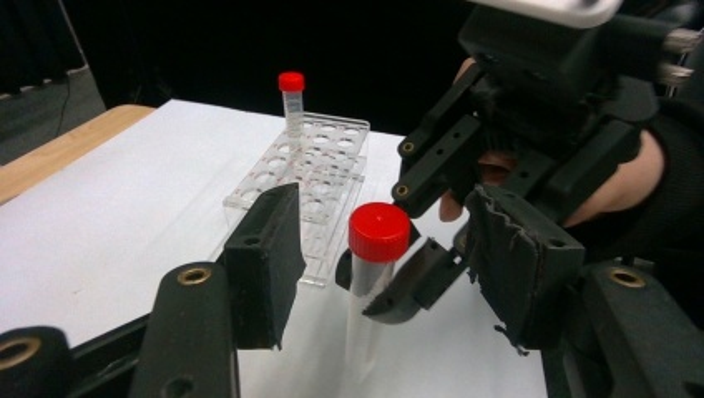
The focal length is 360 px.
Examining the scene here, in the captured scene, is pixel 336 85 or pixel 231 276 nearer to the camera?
pixel 231 276

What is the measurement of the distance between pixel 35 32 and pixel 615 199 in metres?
2.61

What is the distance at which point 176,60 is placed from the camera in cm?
120.1

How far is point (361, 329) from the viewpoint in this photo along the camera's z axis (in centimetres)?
15.9

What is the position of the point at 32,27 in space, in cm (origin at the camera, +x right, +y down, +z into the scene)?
(-164.4, -88.9, 184.7)

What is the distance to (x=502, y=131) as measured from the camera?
155 mm

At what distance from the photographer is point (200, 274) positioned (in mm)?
73

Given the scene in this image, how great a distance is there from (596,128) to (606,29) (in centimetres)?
3.6

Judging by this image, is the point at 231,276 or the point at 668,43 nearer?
the point at 231,276

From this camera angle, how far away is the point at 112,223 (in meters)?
0.34

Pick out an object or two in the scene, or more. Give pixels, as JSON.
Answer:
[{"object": "clear rack", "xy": [311, 178]}]

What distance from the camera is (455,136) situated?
0.532 feet

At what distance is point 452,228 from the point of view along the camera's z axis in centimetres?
35.5

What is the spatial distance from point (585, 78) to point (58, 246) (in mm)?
395

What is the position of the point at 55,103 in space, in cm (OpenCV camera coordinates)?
(-152.6, -49.6, 184.1)

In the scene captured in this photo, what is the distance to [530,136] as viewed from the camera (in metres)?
0.14

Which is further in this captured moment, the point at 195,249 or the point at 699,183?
the point at 195,249

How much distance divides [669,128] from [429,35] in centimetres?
69.5
